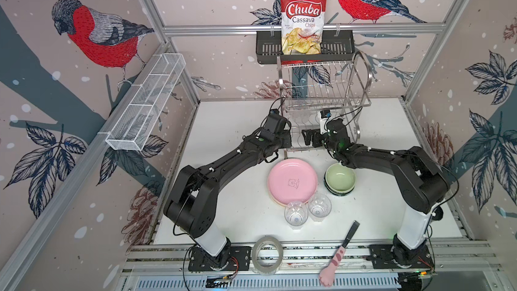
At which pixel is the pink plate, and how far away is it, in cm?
(291, 180), 90.8 cm
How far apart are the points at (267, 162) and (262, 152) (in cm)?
11.4
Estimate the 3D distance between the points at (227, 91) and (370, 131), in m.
0.797
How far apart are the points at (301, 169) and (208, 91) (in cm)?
69.3
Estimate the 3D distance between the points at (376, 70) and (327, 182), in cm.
65.8
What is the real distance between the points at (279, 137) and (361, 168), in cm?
28.4
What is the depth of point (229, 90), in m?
1.239
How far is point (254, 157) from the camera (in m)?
0.597
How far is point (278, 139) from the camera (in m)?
0.748
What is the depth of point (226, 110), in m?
1.199
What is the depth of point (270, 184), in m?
0.897
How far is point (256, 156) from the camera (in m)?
0.605
